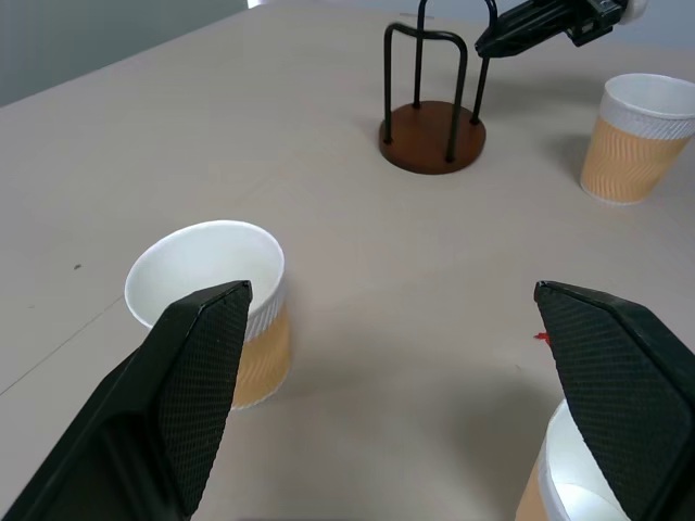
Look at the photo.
**Can you tell how far the spot at pixel <68, 264> is from the camera?**
About 33.6 cm

**Can you tell how far the spot at pixel <552, 15> is from the camera?**
About 34.9 cm

**Can you tell how far the spot at pixel <477, 445> is from the camera?**
About 22.8 cm

